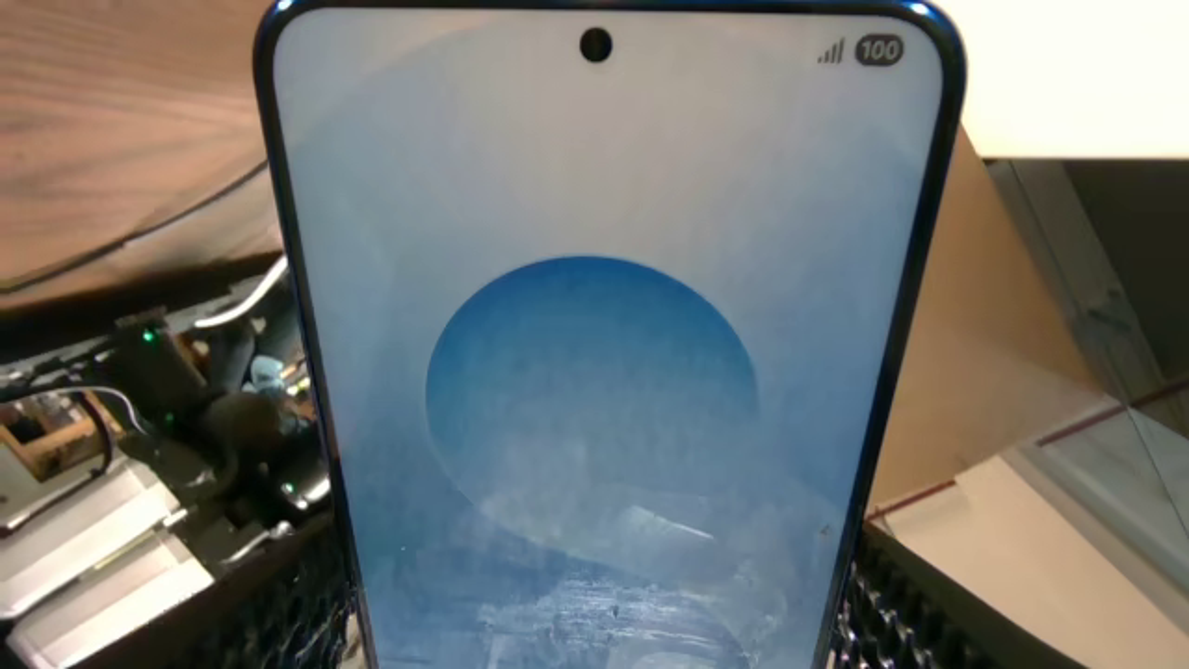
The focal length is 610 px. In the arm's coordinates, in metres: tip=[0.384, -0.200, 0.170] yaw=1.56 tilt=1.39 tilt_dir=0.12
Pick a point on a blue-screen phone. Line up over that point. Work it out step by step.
Blue-screen phone: at (595, 372)
Going straight down, the gripper lands at: (593, 548)
Offset right in the image ≈ 0.019 m
Offset up in the image ≈ 0.011 m
Image right, in the arm's axes = (cos(yaw), sin(yaw)) = (cos(1.56), sin(1.56)) = (0.011, 1.000)
Image up, in the arm's axes = (-sin(yaw), cos(yaw)) = (-1.000, 0.011)
Move = offset right × image right + offset up × image up = 0.019 × (0.011, 1.000) + 0.011 × (-1.000, 0.011) = (-0.011, 0.019) m
New position = tip + move = (0.384, -0.200) + (-0.011, 0.019) = (0.373, -0.181) m
Length of the move = √((-0.011)² + 0.019²) = 0.022 m
Lined up already (within 0.02 m)? 0.022 ≥ 0.02, so no
